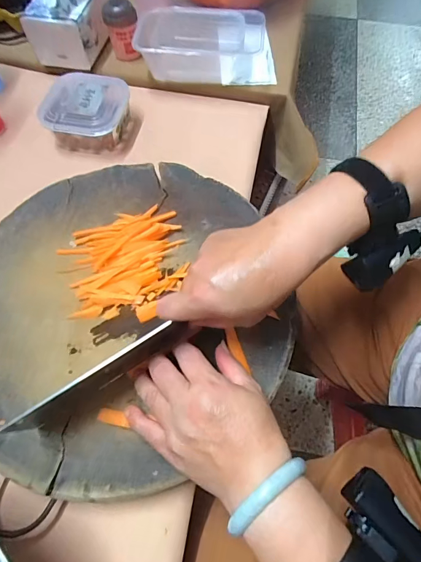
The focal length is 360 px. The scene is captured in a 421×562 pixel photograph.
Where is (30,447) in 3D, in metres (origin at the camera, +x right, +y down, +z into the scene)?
(-0.156, 0.144, 0.333)

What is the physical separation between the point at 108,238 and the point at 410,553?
0.38 m

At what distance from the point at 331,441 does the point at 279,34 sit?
1019mm

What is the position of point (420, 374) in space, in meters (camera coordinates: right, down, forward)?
(0.209, 0.093, 0.351)

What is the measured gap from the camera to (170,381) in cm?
30.9

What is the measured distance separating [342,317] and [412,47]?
223.6 centimetres

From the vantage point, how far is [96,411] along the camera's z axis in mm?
341

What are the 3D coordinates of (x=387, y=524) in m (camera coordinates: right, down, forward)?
(0.127, 0.173, 0.260)

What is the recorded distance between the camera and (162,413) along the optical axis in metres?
0.30

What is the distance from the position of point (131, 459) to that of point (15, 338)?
0.17m

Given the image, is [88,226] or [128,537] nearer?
[128,537]

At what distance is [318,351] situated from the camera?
0.47m

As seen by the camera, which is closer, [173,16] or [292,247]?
[292,247]

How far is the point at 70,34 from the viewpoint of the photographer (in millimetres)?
522

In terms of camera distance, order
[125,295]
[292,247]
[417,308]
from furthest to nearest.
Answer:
[417,308]
[125,295]
[292,247]

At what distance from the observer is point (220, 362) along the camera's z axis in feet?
1.11

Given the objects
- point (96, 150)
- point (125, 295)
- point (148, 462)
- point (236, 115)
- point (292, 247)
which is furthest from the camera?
point (236, 115)

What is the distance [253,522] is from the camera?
9.92 inches

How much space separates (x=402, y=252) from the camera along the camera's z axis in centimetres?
29.4

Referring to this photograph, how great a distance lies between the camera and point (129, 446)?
0.33 meters

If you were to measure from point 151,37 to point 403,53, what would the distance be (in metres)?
1.96

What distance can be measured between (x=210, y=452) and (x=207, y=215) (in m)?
0.26

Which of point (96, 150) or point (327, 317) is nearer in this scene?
point (327, 317)
